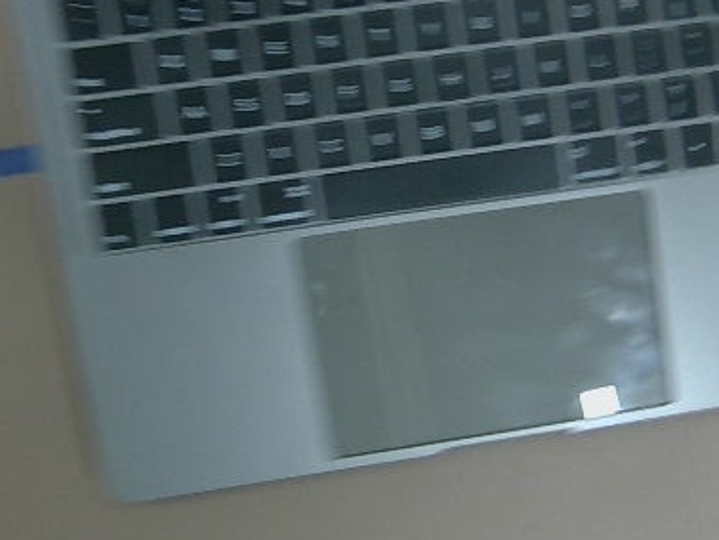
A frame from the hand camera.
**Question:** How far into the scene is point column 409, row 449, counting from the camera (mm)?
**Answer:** approximately 341 mm

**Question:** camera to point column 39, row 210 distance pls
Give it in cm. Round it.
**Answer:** approximately 30 cm

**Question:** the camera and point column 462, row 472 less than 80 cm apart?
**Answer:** yes

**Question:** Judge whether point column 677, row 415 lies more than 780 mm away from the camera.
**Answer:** no

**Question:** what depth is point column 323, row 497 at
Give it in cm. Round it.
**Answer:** approximately 34 cm

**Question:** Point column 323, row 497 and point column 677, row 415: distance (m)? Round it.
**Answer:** approximately 0.14 m

